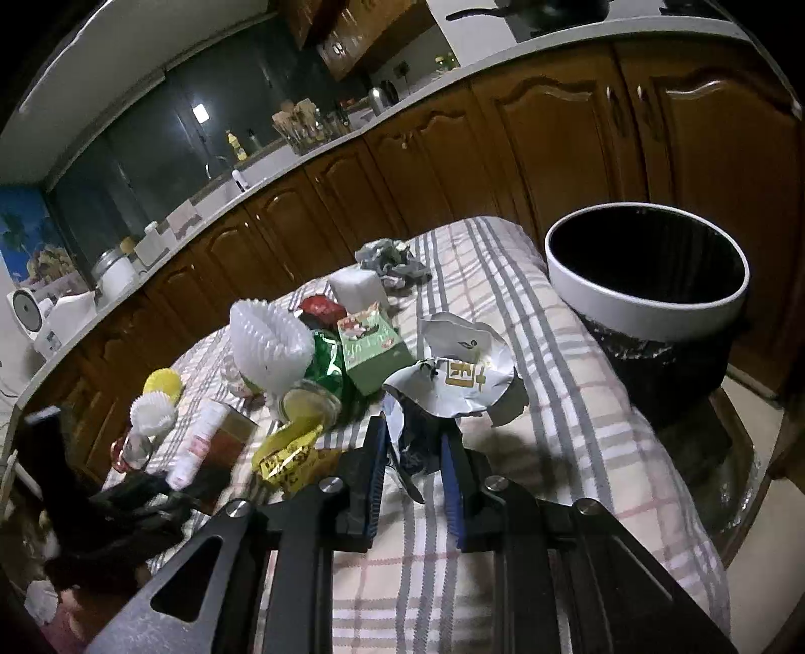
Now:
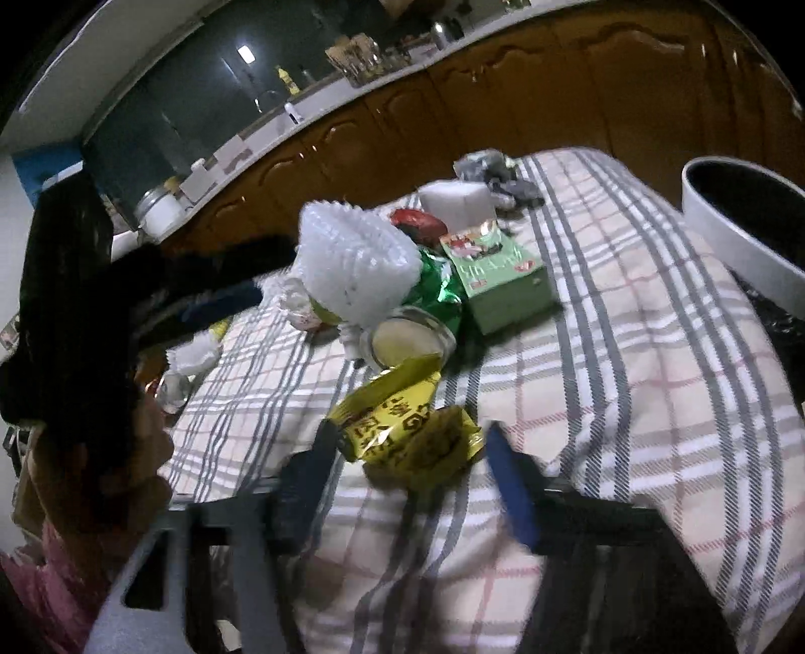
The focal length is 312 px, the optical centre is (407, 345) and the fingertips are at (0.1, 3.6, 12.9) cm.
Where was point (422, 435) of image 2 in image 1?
[307, 465]
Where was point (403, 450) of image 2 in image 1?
[294, 474]
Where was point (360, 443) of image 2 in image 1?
[268, 472]
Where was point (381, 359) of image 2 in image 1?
[290, 418]
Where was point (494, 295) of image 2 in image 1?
[364, 368]
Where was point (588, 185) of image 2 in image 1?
[469, 257]
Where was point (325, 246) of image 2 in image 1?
[245, 337]
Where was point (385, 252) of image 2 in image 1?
[286, 341]
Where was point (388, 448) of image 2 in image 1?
[284, 474]
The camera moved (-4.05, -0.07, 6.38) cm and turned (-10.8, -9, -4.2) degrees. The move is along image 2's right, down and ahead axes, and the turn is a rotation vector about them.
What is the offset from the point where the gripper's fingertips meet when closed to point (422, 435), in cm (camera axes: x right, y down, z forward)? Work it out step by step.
Same point in image 1: (307, 465)
Lens distortion: too large to triangulate
Depth ≈ 12.2 cm
Right of the camera ≈ 0.6 cm
Down from the camera ≈ 3.7 cm
From the fingertips = (right, down, depth) − fingertips = (0.6, 3.7, 12.2) − (0.1, 3.6, 12.9) = (0.5, 0.1, -0.7) cm
Would closing now pinch that exact spot? yes
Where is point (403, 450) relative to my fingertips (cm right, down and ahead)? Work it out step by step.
Same point in image 1: (294, 474)
Lens distortion: too large to triangulate
Depth ≈ 12.0 cm
Right of the camera ≈ -0.2 cm
Down from the camera ≈ 4.2 cm
From the fingertips = (right, down, depth) − fingertips = (-0.2, 4.2, 12.0) − (0.1, 3.6, 12.9) = (-0.3, 0.6, -0.9) cm
Would closing now pinch that exact spot? yes
